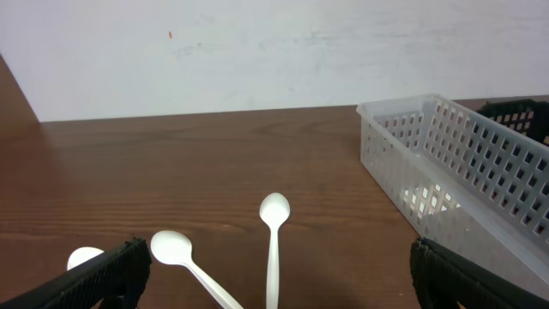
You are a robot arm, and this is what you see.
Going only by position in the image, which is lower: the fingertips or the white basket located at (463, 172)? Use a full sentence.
The fingertips are lower in the image.
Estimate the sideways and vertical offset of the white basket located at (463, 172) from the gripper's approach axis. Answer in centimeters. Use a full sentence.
It's 23.7 cm to the right and 10.2 cm down in the gripper's frame.
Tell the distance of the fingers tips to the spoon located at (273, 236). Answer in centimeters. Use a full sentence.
The spoon located at (273, 236) sits 22.1 cm from the gripper's fingertips.
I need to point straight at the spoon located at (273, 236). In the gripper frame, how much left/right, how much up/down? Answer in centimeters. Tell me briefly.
Move 0.3 cm to the left and 14.5 cm down.
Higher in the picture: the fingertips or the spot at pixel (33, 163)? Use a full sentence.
In the picture, the spot at pixel (33, 163) appears higher than the fingertips.
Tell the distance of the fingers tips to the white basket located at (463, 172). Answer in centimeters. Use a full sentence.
The white basket located at (463, 172) sits 34.8 cm from the gripper's fingertips.
